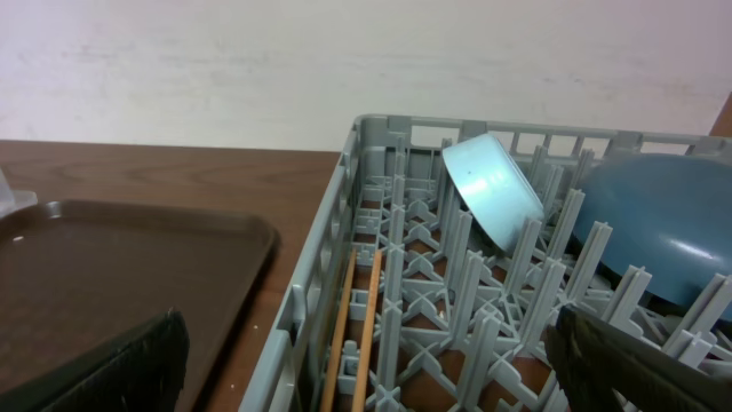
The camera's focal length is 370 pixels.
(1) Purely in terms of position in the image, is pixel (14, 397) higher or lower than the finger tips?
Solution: Lower
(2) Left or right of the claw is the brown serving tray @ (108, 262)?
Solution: Left
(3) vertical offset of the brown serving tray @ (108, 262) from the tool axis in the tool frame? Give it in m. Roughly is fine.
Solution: Down: 0.13m
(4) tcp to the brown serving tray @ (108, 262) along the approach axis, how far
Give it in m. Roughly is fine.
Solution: Roughly 0.23m
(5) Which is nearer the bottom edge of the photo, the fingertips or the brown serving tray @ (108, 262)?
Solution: The fingertips
